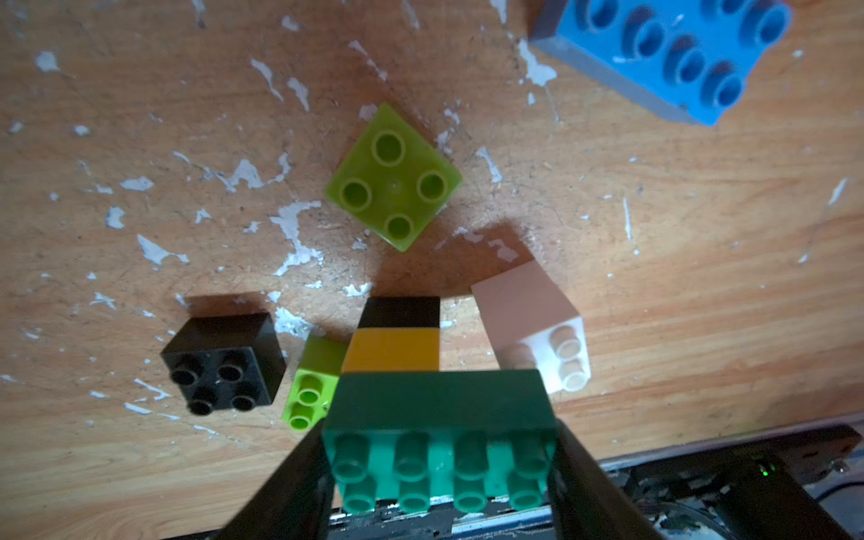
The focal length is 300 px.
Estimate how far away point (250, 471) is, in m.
0.198
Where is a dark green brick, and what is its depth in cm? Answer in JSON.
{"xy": [438, 404], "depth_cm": 8.5}
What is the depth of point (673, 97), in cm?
9.8
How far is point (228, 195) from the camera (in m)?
0.120
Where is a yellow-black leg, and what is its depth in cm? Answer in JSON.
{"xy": [394, 345], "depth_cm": 11.9}
